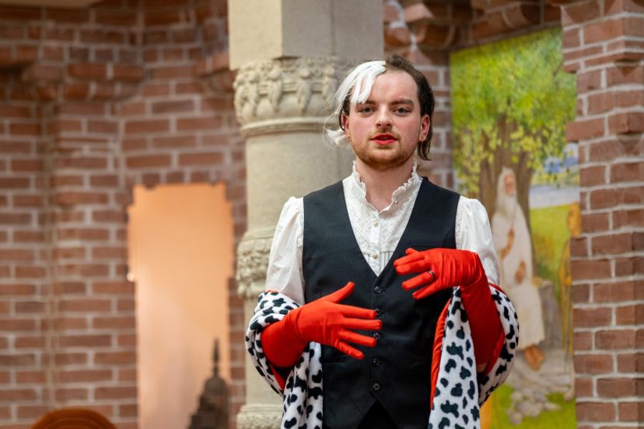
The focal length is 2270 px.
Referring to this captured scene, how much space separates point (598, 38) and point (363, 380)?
4351mm

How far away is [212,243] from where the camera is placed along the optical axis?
1366cm

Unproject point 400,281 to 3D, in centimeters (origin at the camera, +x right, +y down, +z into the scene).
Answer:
(15, 13, 437)

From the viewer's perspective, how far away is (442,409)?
14.0 ft

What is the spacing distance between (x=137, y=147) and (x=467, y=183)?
2.64m

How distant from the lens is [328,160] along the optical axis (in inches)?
304

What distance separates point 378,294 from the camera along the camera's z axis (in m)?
4.37

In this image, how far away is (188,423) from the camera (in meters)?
13.6

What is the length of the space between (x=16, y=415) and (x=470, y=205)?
765 cm

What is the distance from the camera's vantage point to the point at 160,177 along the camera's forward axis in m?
12.1

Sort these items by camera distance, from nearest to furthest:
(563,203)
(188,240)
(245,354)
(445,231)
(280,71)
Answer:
(445,231) < (280,71) < (563,203) < (245,354) < (188,240)

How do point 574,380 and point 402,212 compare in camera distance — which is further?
point 574,380

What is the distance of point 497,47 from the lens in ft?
32.2

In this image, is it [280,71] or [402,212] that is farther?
[280,71]

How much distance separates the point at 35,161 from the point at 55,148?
0.16 meters

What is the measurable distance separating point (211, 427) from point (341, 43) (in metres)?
5.00

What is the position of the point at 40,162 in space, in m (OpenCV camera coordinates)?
(-1.51, -0.28, 12.15)

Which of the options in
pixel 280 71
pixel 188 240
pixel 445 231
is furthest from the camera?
pixel 188 240

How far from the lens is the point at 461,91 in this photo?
10.1 metres

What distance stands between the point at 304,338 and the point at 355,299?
5.5 inches

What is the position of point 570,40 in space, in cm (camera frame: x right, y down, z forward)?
(95, -66, 868)

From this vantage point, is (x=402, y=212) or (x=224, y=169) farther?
(x=224, y=169)

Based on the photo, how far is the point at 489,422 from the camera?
970 centimetres
